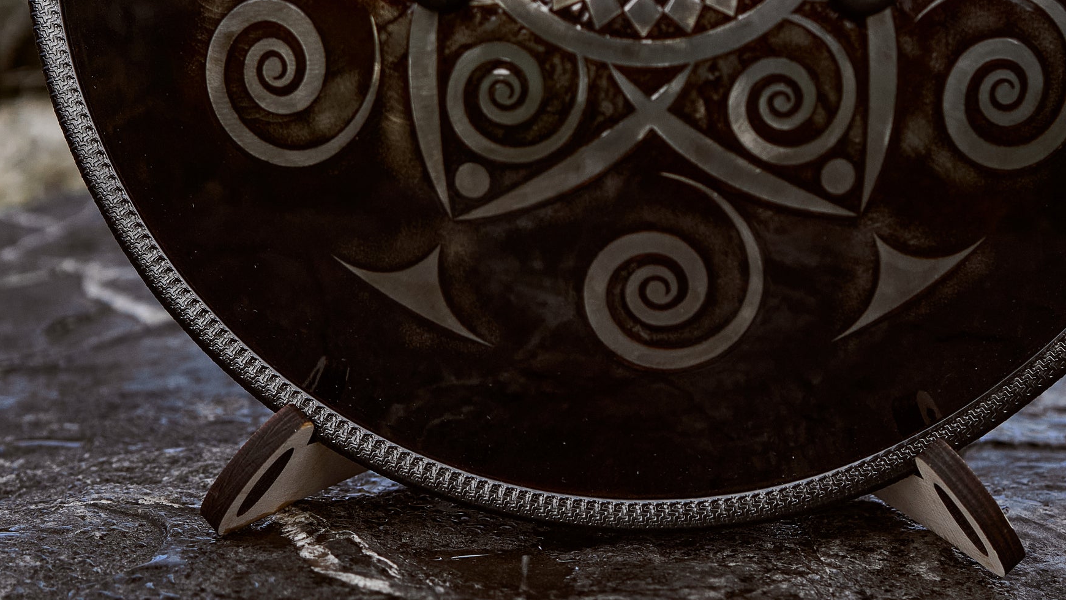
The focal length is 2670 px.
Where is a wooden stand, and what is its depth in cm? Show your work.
Position in the image: (318, 466)
Edges: (221, 472), (1000, 511)
Apparent size = √((1000 − 221)² + (511 − 472)²) = 780 px
Physical size ≈ 28.9 cm
Distance from the camera = focal length × physical size / apparent size = 2670 × 28.9 / 780 = 98.9 cm
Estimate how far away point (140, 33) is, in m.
0.951
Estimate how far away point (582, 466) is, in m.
0.945
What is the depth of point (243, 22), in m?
0.938
